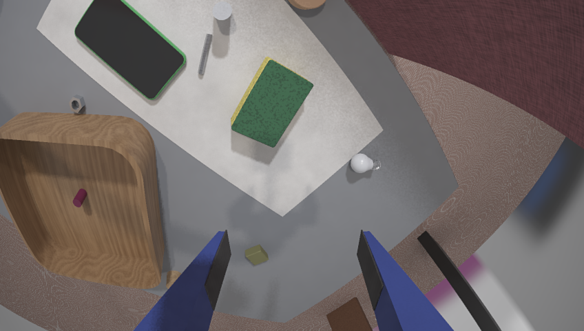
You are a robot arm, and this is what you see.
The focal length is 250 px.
The z-distance from the camera to the block at (256,254) is 0.429 meters.
The z-distance from the camera to the sponge at (270,103) is 0.270 meters.
The z-distance from the camera to the phone at (130,45) is 0.210 meters.
